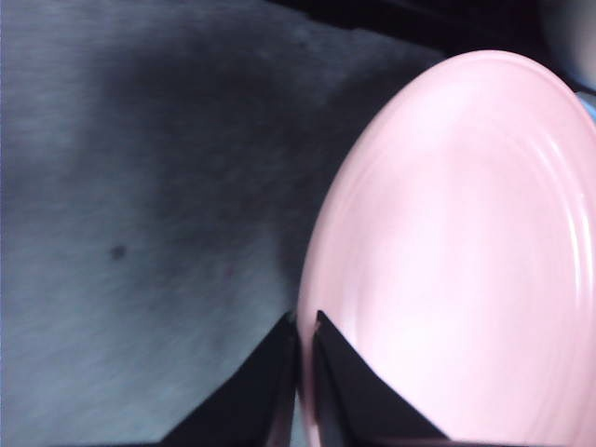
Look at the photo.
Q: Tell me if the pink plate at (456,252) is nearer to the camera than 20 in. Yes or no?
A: Yes
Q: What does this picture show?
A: It shows a smooth pink plate at the tips of a dark gripper, above a dark grey surface with a few objects partly in view at the top right.
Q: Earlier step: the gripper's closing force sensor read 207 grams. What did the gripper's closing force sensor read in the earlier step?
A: The sensor read 207 grams.
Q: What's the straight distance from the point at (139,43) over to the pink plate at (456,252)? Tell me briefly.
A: I get 6.5 in.
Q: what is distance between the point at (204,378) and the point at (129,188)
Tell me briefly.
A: Straight line: 3.3 in.
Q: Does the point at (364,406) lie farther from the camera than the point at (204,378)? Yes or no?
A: No
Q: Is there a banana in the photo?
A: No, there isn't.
